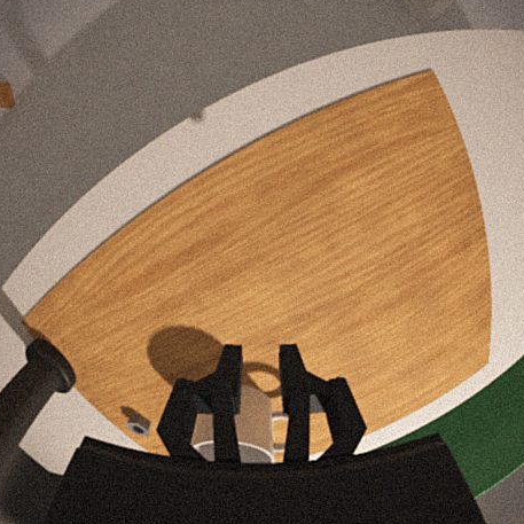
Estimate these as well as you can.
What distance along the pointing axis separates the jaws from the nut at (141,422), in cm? Approximately 9.3 cm.
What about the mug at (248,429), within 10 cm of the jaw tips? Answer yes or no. No.
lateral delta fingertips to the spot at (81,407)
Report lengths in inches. 11.7 in to the left.
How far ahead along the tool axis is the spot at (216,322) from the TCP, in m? Approximately 0.106 m.
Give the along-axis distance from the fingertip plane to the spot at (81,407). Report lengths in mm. Approximately 108 mm.
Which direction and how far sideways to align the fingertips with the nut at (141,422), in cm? 16.7 cm to the left.
